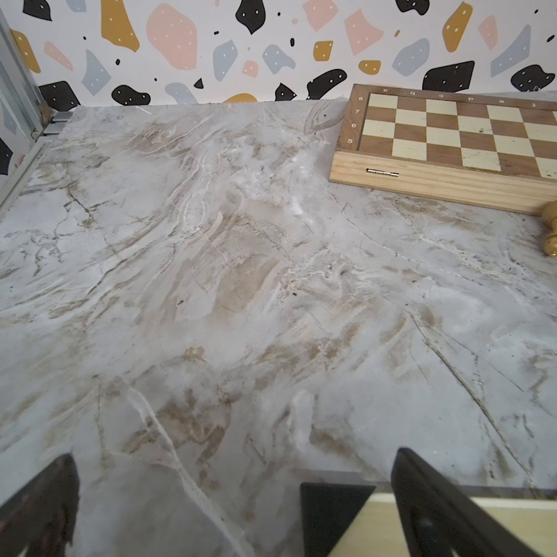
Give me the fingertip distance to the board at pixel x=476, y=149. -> Measured from the fingertips, the board at pixel x=476, y=149 is 285 mm away.
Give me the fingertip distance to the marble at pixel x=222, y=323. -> Measured from the fingertips, the marble at pixel x=222, y=323 is 109 mm away.
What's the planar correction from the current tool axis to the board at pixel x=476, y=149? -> The in-plane displacement from the gripper axis to the board at pixel x=476, y=149 amounts to 188 mm to the right and 70 mm up.
